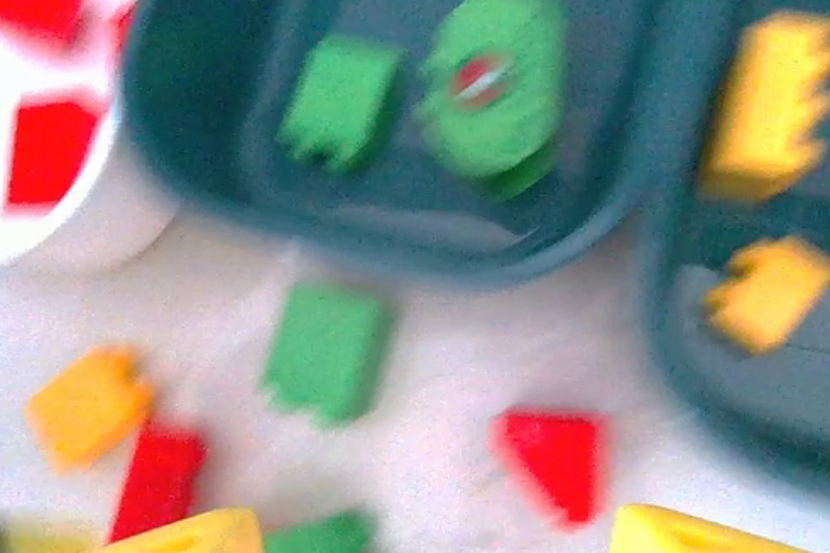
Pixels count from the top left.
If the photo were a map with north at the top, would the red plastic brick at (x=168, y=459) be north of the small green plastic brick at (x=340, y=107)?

no

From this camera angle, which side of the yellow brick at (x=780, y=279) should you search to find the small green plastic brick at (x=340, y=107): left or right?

left

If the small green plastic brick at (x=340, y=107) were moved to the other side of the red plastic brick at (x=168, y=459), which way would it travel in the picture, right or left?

left

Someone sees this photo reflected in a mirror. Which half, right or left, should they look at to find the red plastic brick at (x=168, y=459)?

right

